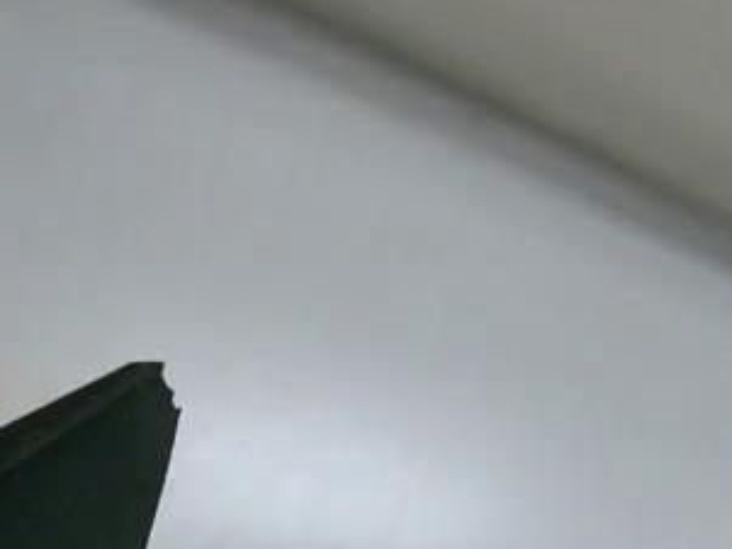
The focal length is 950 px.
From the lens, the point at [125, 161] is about 58.3 cm away.
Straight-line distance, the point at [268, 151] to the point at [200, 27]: 9.3 cm.
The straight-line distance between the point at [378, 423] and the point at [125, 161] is 21.8 cm.
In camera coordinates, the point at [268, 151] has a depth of 62.7 cm.
